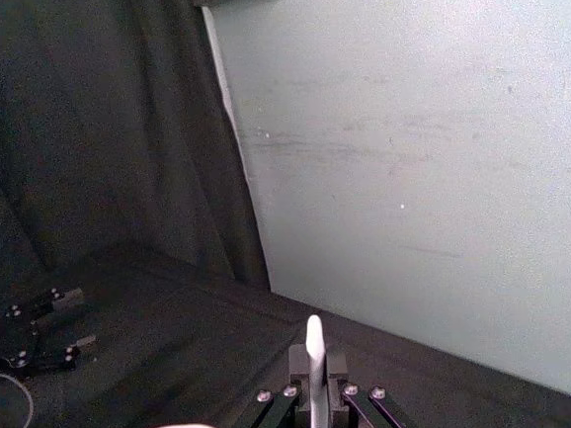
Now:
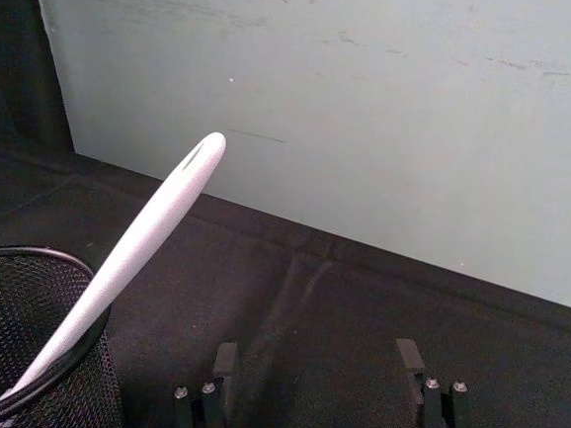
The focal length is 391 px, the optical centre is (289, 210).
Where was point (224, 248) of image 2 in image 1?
[441, 402]
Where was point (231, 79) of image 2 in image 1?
[402, 205]
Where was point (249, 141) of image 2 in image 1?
[424, 257]
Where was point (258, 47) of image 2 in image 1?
[425, 178]
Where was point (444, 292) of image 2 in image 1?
out of view
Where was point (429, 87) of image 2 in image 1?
out of view
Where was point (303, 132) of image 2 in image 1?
[479, 248]
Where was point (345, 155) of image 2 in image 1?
[528, 268]
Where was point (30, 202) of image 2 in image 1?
[275, 352]
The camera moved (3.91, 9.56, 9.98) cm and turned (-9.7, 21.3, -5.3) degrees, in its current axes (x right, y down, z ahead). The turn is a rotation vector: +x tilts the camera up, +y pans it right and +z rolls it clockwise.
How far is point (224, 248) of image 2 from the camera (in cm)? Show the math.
In image 1: (441, 402)
Lens distortion: small
Corrected for the turn = (441, 402) rotated by (9.7, -21.3, 5.3) degrees = (271, 322)
Disparity in y = 322 - 248 = 74 px
Pixels from centre = 322 - 210 = 112 px
Depth = (focal length * move down - pixels from centre * move ahead) / disparity = (391 * 9.56 - 112 * 9.98) / 74 = (3737.96 - 1117.76) / 74 = 2620.2 / 74 = 35.4 cm
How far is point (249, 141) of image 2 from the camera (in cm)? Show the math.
In image 1: (424, 257)
Lens distortion: small
Corrected for the turn = (424, 257) rotated by (9.7, -21.3, 5.3) degrees = (272, 194)
Disparity in y = 194 - 141 = 53 px
Pixels from centre = 194 - 210 = -16 px
Depth = (focal length * move down - pixels from centre * move ahead) / disparity = (391 * 9.56 - (-16) * 9.98) / 53 = (3737.96 - (-159.68)) / 53 = 3897.64 / 53 = 73.5 cm
